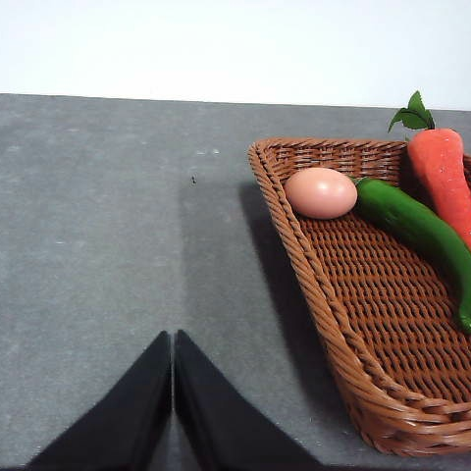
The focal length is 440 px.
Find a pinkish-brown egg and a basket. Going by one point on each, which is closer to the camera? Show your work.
Pinkish-brown egg: pixel (321, 193), depth ≈ 39.1 cm
Basket: pixel (402, 363), depth ≈ 27.0 cm
Compare the depths: 27.0 < 39.1
Closer to the camera: basket
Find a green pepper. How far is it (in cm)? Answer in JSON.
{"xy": [385, 205], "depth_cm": 38.5}
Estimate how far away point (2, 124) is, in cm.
63.7
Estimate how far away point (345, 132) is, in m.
0.637
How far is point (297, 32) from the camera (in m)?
0.685
